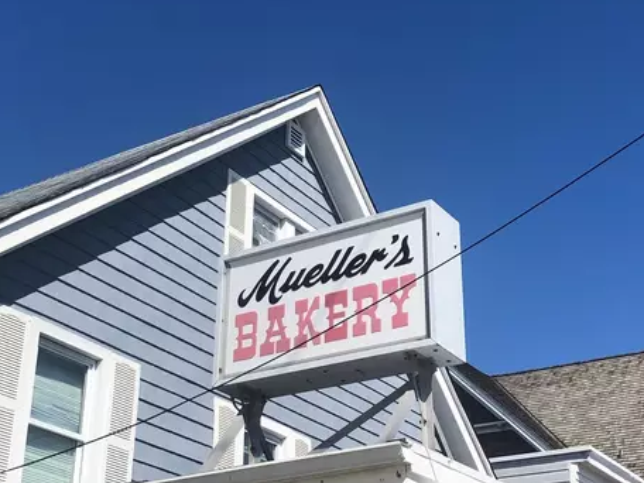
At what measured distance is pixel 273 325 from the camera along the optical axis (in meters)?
7.43

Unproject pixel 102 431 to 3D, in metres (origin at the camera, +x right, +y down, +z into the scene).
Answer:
(-1.86, 1.61, 9.25)

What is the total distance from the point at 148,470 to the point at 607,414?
15979 mm

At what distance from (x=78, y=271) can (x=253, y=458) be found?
122 inches

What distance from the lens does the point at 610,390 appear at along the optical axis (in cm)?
2432

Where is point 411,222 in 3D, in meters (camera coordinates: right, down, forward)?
(0.58, -0.12, 7.21)

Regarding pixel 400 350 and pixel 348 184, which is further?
pixel 348 184

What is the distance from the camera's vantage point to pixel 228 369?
24.4ft

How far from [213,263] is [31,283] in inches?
110

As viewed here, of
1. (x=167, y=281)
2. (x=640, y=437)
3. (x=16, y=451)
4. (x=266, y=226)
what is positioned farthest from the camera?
(x=640, y=437)

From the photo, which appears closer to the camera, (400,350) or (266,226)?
(400,350)

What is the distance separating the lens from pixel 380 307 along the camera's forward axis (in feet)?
23.2

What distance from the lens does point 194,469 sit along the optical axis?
1013 cm

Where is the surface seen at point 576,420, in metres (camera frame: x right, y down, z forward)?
(5.48, 3.85, 23.89)

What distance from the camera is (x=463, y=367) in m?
16.6

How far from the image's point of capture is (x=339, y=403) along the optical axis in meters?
12.6

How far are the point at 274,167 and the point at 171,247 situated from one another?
8.24ft

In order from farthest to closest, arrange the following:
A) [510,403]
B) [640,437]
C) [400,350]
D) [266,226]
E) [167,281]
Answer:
[640,437]
[510,403]
[266,226]
[167,281]
[400,350]

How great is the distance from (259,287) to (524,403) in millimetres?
18765

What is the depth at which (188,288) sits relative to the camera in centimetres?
1105

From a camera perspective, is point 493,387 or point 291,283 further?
point 493,387

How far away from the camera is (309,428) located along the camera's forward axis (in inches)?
471

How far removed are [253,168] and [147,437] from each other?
12.9 ft
